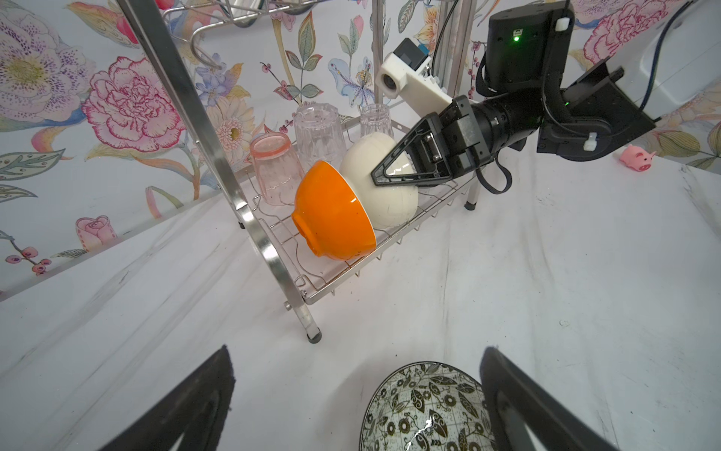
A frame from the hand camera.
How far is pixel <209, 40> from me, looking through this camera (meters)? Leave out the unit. 0.429
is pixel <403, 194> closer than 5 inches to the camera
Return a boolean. False
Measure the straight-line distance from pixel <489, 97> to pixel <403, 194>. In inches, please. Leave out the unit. 5.7
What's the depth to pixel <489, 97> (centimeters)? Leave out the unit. 28.7
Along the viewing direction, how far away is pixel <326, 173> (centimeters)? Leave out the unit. 25.5
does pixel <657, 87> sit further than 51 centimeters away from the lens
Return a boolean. False
